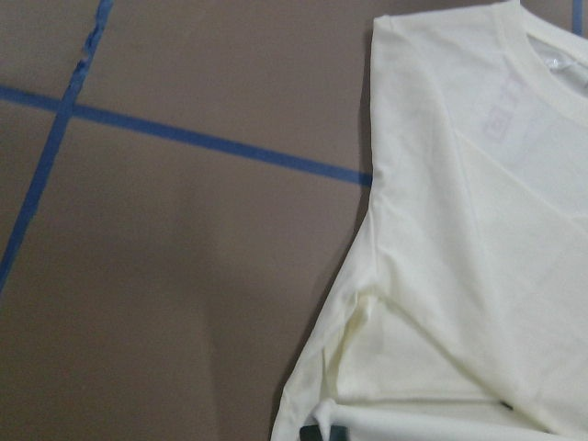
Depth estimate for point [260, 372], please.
Around 28.0 centimetres
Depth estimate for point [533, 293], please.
Around 31.5 centimetres
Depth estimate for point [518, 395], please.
Around 29.3 centimetres
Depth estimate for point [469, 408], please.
Around 28.9 centimetres
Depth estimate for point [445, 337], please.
Around 29.5 centimetres
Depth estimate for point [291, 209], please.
Around 31.1 centimetres
